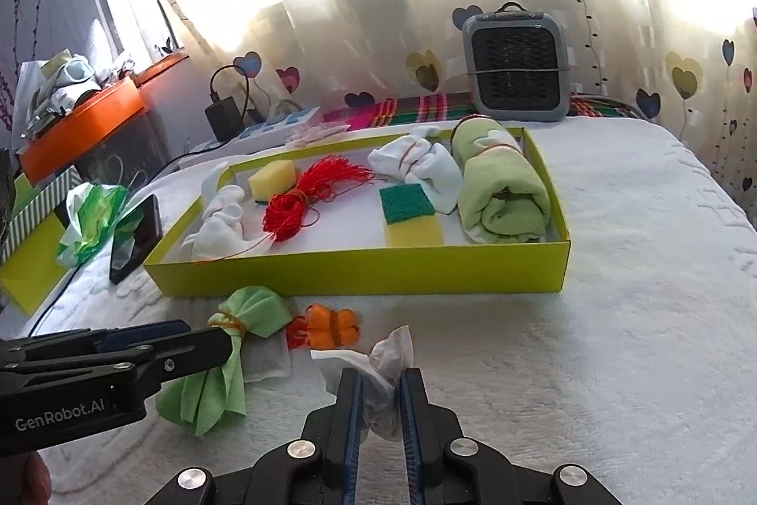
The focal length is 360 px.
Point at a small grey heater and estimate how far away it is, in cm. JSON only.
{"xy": [515, 51], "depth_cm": 29.8}
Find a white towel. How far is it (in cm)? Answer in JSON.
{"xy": [409, 158], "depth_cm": 23.7}
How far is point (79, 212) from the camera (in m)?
0.38
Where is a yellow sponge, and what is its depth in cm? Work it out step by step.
Location: (274, 179)
Edge pixels: (250, 192), (294, 167)
Size in pixels = √((294 - 250)² + (192 - 167)²) = 51 px
Real size ≈ 4.3 cm
Distance = focal length · real size / size in pixels = 360 · 4.3 / 51 = 30.4 cm
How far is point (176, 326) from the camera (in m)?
0.18
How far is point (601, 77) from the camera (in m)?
0.40
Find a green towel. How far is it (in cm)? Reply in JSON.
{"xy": [194, 401], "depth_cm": 15.0}
